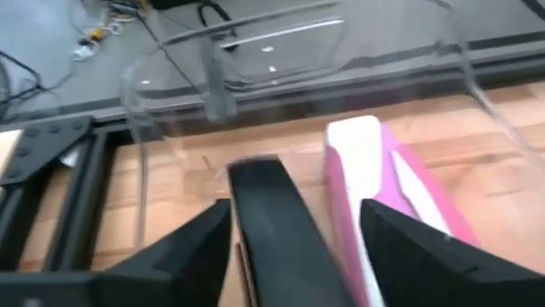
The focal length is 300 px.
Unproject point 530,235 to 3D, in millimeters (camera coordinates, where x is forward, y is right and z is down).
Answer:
(186, 161, 51)

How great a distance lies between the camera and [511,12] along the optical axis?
1639 millimetres

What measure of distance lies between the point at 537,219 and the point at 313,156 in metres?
0.149

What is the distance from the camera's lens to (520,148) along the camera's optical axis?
0.222 meters

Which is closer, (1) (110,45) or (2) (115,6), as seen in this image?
(1) (110,45)

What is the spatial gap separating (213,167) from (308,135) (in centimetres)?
8.0

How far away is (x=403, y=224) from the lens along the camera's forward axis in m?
0.082

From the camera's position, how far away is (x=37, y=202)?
0.234 meters

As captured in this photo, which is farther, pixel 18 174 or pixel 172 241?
pixel 18 174

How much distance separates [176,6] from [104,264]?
2254mm

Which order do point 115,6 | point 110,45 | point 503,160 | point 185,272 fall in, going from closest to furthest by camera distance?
1. point 185,272
2. point 503,160
3. point 110,45
4. point 115,6

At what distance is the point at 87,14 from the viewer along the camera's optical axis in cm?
215.6

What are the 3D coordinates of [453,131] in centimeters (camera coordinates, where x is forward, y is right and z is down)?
(23.8, 14.3, -1.7)

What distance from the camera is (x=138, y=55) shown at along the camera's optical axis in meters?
1.811

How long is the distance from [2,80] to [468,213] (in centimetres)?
209.5

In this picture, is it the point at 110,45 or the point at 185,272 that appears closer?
the point at 185,272

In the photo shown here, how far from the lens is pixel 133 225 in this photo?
22.1 cm

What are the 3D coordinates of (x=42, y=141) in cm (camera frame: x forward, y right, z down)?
(25.0, -19.2, -1.0)

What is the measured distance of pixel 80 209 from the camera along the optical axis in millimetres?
213

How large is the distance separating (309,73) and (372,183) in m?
0.104

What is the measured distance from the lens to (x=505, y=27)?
1560 millimetres

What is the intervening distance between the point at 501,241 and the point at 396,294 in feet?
0.498

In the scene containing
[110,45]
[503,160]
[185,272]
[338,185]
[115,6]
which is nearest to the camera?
[185,272]
